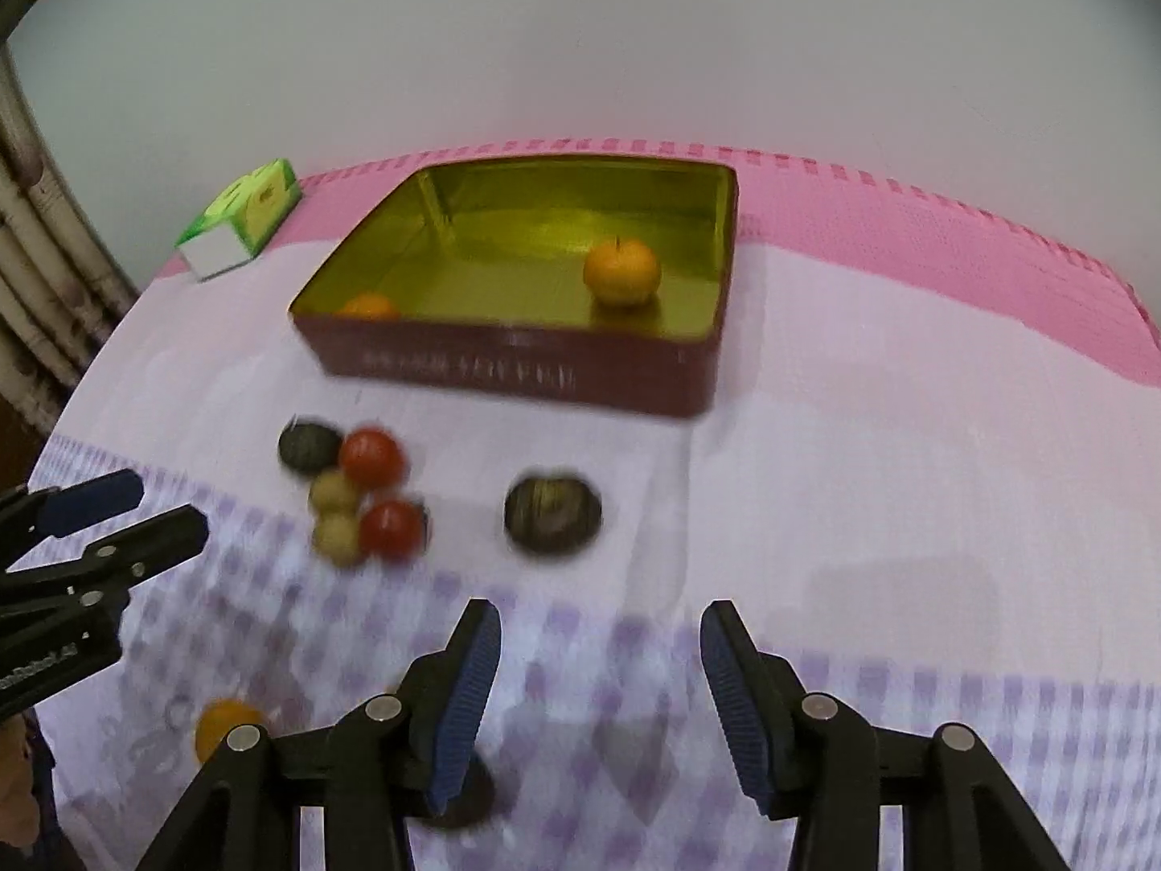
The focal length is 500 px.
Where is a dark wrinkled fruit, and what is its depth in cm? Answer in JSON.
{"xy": [551, 510], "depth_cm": 18.5}
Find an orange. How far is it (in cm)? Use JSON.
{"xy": [220, 717], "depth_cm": 14.3}
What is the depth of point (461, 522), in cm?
21.0
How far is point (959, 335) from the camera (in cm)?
23.9
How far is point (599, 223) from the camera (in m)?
0.315
